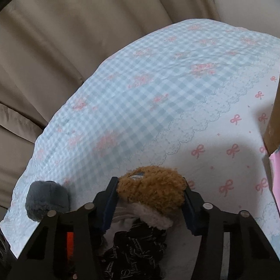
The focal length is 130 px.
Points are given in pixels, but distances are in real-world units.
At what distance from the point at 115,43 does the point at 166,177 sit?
0.536 meters

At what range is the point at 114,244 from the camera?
91 mm

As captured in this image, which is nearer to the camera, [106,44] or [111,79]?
[111,79]

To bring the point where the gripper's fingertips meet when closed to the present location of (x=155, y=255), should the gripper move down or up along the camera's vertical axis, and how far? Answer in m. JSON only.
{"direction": "down", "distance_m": 0.051}

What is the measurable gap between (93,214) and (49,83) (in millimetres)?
546

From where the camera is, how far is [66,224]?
0.059 metres

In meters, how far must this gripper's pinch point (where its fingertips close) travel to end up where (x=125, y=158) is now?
0.060

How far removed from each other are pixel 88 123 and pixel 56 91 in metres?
0.337

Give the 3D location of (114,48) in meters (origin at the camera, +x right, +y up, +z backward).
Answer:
(-0.107, 0.366, -0.435)

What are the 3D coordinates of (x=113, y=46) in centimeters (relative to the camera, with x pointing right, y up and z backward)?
(-11.1, 37.2, -42.7)

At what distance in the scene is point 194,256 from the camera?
78 millimetres

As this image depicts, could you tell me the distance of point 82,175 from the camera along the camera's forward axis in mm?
209

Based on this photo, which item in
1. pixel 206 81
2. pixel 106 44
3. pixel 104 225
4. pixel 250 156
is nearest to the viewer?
pixel 104 225

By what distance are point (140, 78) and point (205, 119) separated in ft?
0.535

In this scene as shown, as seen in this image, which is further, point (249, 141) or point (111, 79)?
point (111, 79)

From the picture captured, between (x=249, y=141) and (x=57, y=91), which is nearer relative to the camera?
(x=249, y=141)

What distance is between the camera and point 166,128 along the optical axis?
0.542 ft

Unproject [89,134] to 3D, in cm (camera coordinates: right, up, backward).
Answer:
(-10.0, 1.3, -25.2)

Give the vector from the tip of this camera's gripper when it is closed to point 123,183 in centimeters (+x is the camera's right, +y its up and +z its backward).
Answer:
(-2.1, 0.9, 2.7)

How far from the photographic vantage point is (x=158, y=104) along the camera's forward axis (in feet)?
0.634

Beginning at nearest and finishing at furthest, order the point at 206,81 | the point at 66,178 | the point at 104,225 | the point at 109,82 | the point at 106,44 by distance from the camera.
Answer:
1. the point at 104,225
2. the point at 206,81
3. the point at 66,178
4. the point at 109,82
5. the point at 106,44

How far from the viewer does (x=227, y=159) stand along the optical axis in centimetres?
10.9

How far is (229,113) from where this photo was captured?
5.09 inches

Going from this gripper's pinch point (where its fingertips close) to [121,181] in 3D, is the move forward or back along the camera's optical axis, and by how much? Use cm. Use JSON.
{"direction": "back", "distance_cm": 2.4}

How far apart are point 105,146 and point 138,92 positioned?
0.112m

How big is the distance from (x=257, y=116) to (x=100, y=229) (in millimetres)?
185

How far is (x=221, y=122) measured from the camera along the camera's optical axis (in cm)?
13.0
